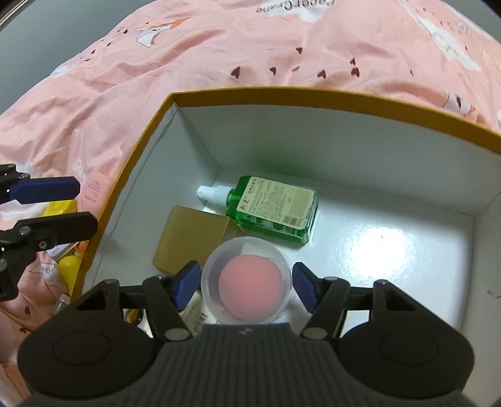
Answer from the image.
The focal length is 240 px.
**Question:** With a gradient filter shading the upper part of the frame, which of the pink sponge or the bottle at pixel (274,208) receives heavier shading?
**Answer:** The bottle

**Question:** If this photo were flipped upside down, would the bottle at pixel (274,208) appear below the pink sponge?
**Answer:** Yes

